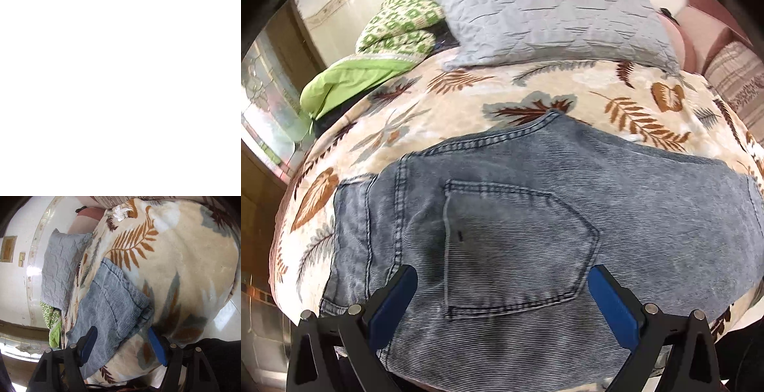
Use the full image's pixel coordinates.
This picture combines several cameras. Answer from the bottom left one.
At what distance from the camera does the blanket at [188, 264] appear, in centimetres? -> Depth: 7.8 centimetres.
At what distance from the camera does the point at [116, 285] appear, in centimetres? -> Depth: 15.4 centimetres.
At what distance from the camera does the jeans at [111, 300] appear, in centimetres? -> Depth: 16.0 centimetres.
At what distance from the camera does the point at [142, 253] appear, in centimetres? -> Depth: 13.1 centimetres.
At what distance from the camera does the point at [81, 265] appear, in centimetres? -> Depth: 44.9 centimetres.
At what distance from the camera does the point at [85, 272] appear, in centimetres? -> Depth: 33.4 centimetres.
